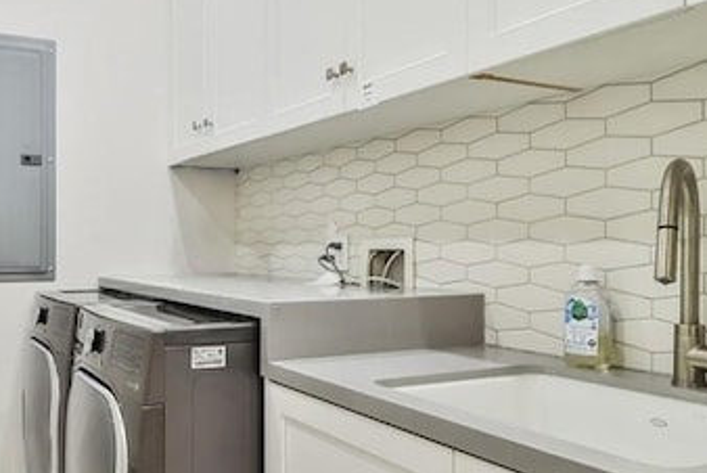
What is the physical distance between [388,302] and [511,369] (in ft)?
1.07

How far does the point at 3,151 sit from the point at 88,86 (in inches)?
16.7

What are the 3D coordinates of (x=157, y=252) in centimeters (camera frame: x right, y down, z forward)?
(-82, 7, 265)

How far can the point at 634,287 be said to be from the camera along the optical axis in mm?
1391

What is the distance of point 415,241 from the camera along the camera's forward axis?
1.94m

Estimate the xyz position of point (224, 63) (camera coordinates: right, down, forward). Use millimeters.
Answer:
(-448, -588, 2240)

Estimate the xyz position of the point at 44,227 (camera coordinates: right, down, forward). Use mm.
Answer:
(-1177, -36, 2376)

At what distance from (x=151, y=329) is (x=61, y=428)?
69 cm

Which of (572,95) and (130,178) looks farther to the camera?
(130,178)

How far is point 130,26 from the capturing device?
8.57ft

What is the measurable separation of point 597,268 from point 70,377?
1.34m

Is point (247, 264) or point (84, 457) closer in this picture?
point (84, 457)

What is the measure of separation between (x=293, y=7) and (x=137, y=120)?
1.03 metres

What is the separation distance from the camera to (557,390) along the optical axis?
1336 millimetres

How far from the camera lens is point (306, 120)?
184cm

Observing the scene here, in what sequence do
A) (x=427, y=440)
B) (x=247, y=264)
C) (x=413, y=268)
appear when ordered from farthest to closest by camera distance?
(x=247, y=264), (x=413, y=268), (x=427, y=440)

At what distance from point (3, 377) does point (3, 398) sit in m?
0.08

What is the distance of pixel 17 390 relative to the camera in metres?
2.30

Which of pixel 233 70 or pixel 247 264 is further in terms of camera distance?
pixel 247 264

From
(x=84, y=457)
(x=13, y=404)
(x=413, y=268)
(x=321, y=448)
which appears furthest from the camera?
(x=13, y=404)

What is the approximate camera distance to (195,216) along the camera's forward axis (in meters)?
2.75

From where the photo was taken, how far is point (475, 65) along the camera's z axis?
1325 mm

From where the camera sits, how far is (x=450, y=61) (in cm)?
138
